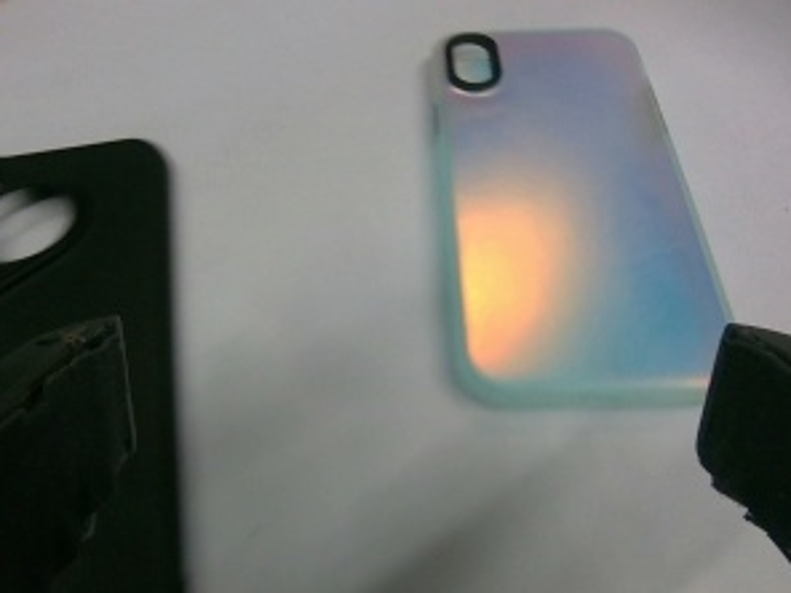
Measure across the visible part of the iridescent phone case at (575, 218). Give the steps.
Real span: about 8.1 cm
Edge pixels: (443, 228), (694, 210)
Span in the image = sqrt((694 - 443)^2 + (228 - 210)^2) = 252 px
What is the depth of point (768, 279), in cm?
17.2
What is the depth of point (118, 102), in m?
0.215
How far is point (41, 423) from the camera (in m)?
0.068
